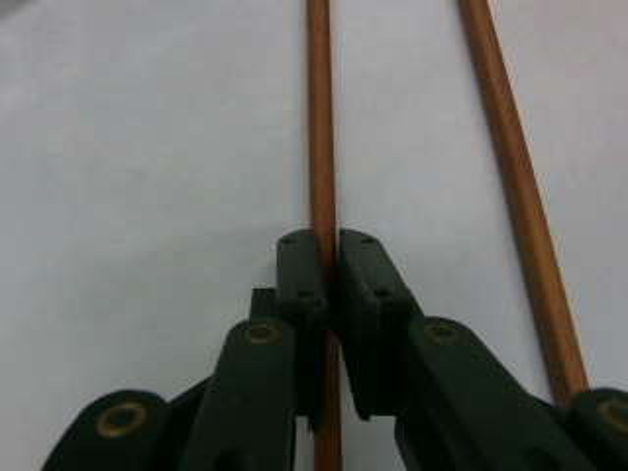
**Tell me the distance between the camera and the surface at (26, 212). Use metres. Digits only.**
0.11

**Tell me the distance between the camera and the white tabletop near (73, 197). Use metres. Digits only.**
0.11

**Tell me the distance between the camera and the surface at (619, 79). Use metres. Digits only.**
0.12

**Tell me the distance between the camera and the surface at (344, 79). Use metres. Digits only.**
0.11

